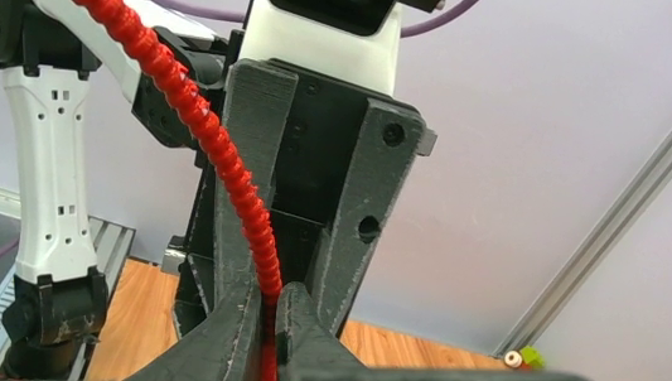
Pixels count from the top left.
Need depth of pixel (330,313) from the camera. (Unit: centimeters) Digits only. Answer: 17.5
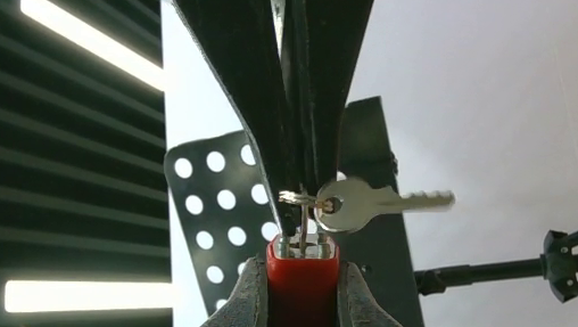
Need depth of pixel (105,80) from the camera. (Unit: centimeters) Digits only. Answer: 241.0
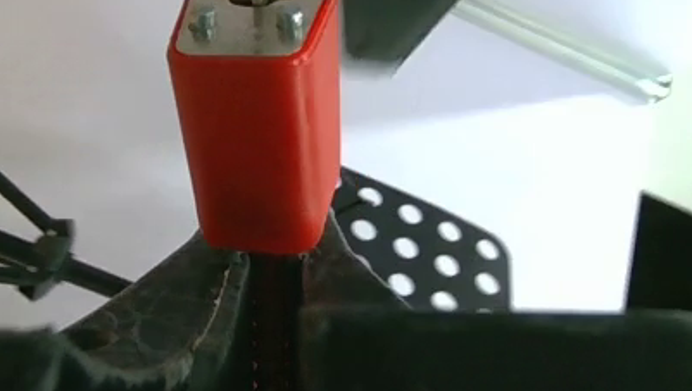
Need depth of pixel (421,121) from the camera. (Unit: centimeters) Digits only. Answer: 94.7
